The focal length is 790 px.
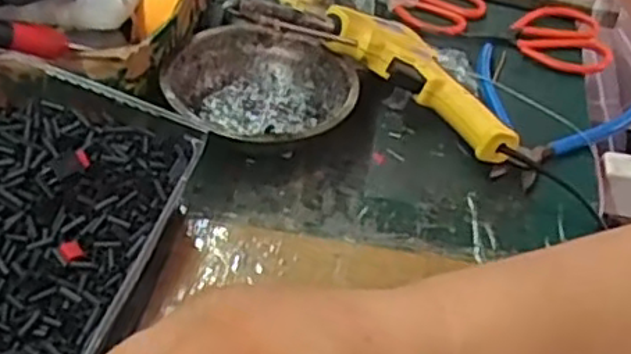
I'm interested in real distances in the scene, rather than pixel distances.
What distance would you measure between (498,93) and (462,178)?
0.10 metres

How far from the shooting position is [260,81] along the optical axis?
1.900 ft

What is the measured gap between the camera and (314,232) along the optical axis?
48.6 cm

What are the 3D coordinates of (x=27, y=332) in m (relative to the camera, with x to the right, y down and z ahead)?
(-0.142, 0.077, 0.395)

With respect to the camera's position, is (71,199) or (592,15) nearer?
(71,199)

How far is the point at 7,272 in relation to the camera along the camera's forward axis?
0.41m

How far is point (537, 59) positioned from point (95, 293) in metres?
0.39

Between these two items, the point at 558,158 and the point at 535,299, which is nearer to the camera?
the point at 535,299

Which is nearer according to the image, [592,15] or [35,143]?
[35,143]

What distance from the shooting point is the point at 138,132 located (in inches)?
18.15

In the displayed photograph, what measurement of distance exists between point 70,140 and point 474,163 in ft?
0.84

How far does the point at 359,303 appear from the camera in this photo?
276 mm

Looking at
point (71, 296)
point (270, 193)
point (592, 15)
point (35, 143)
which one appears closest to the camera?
point (71, 296)

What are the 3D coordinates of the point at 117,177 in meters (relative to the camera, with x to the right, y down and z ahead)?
(-0.109, 0.000, 0.443)

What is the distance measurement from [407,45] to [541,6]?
0.17 m

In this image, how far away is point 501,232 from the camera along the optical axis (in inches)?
19.38

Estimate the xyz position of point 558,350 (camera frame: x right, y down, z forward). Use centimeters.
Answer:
(9.1, 6.5, 29.3)

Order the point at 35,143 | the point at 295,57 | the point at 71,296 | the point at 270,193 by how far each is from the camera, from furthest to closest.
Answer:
the point at 295,57 > the point at 270,193 > the point at 35,143 > the point at 71,296

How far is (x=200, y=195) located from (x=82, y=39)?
0.405 feet

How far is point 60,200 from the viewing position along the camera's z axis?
0.44m

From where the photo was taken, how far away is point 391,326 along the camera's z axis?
0.27 meters

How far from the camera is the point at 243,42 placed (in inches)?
22.43

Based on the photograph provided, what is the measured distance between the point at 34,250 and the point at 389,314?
22.5 cm
